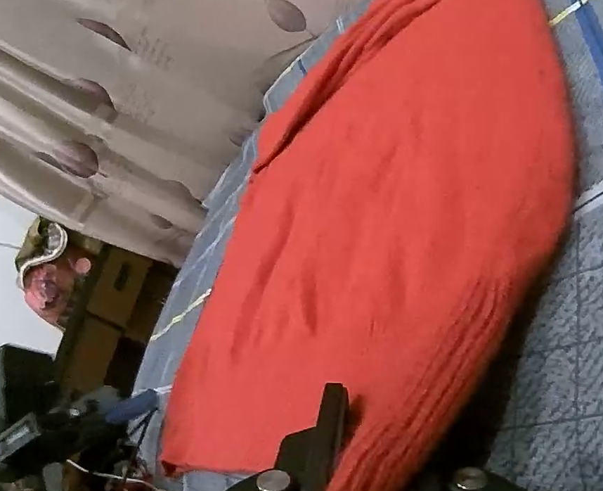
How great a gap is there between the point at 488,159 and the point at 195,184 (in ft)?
3.16

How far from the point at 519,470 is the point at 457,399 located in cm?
2.1

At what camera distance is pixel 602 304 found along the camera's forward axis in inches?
2.96

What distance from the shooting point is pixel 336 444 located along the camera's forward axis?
89 millimetres

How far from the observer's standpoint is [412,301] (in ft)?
0.41

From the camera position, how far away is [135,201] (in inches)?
42.77

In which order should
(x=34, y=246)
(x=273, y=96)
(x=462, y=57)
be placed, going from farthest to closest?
(x=34, y=246), (x=273, y=96), (x=462, y=57)

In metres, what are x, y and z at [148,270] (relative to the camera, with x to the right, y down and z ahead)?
(-0.495, 0.071, 1.336)

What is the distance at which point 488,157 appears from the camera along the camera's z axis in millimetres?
128

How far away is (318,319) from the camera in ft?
0.59

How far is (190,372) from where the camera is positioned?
1.072 ft

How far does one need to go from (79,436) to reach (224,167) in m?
0.78

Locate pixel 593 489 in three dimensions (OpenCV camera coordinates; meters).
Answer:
(0.052, 0.044, 0.057)

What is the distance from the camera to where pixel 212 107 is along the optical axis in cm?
84.1

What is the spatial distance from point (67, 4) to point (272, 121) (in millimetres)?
521

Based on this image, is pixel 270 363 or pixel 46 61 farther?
pixel 46 61

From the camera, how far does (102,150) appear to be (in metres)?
0.98

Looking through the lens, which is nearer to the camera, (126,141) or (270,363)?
(270,363)

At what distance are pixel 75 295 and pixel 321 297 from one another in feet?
4.46

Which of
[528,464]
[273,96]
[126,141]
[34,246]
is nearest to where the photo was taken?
[528,464]

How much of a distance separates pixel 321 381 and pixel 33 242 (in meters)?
1.49

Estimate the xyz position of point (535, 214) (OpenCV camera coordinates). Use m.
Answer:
(0.058, -0.009, 0.098)

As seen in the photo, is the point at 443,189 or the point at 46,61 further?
the point at 46,61
